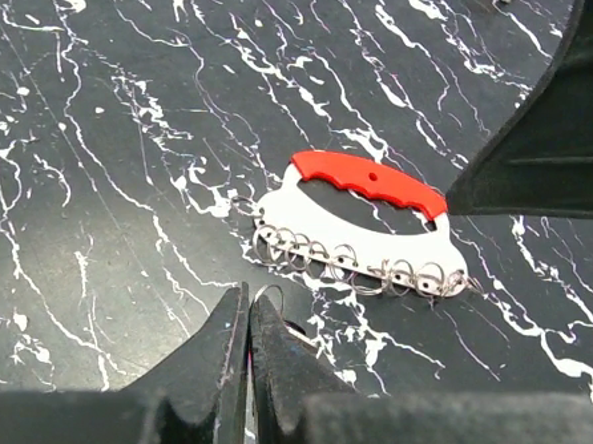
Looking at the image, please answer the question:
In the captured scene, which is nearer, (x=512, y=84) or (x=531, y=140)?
(x=531, y=140)

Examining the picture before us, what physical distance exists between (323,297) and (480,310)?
11.1 centimetres

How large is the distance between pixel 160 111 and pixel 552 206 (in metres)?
0.24

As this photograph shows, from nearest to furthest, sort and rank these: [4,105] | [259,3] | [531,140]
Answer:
[531,140] < [4,105] < [259,3]

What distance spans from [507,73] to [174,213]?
339 mm

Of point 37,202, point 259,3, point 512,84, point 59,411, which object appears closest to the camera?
point 59,411

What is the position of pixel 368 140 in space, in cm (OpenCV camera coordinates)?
(5.3, -6.0, 39.5)

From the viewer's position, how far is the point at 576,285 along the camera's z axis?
0.39 metres

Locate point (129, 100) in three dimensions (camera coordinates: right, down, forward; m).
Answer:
(-0.112, -0.082, 0.345)

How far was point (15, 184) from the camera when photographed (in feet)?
0.96

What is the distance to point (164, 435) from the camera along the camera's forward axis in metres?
0.04

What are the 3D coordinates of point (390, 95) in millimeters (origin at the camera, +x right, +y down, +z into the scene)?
(74, -101, 426)

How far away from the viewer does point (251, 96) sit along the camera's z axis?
380mm

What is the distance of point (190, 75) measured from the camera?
37.2cm

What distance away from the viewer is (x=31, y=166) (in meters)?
0.30

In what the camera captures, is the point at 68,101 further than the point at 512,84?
No

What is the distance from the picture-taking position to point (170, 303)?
11.35 inches

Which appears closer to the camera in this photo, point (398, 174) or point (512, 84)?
point (398, 174)

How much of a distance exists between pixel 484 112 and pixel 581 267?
146mm

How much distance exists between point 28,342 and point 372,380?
0.628 feet

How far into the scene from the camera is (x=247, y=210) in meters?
0.33

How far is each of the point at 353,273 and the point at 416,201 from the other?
78mm

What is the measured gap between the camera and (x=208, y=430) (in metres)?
0.04
